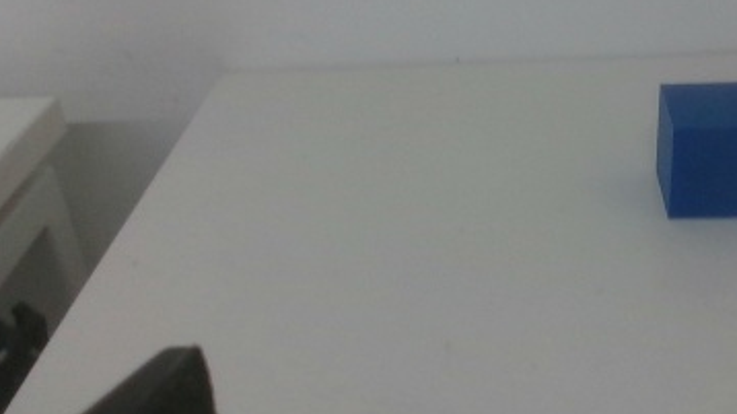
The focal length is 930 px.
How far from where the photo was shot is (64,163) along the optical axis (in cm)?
72.9

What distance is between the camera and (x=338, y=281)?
44.0cm

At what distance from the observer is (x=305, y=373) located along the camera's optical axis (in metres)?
0.39

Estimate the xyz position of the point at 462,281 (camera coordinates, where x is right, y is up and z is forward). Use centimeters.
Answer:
(4.3, -3.4, 42.8)

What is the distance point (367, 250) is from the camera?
1.506ft

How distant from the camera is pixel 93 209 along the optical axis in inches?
29.40

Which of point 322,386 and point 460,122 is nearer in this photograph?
point 322,386

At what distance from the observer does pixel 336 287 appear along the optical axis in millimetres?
437

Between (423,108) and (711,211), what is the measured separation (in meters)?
0.21

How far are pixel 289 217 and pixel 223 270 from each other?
0.05 m

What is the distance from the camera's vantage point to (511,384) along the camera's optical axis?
1.198ft

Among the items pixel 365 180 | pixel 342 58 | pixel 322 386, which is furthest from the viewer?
pixel 342 58

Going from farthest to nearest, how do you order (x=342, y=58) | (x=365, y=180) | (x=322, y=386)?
(x=342, y=58)
(x=365, y=180)
(x=322, y=386)

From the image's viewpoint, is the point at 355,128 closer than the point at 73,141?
Yes

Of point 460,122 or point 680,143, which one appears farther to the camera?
point 460,122

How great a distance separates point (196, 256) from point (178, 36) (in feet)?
0.78

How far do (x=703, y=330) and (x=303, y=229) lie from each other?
205mm

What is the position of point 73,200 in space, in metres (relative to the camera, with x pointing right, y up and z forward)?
(-0.223, 0.005, 0.745)

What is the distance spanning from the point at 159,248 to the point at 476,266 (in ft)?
0.53

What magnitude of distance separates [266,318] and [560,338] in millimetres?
130

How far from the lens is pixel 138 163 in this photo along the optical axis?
0.72 meters

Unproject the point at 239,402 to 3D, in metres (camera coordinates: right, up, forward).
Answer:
(-0.050, -0.077, 0.379)

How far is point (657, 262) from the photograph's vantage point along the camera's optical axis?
1.380ft
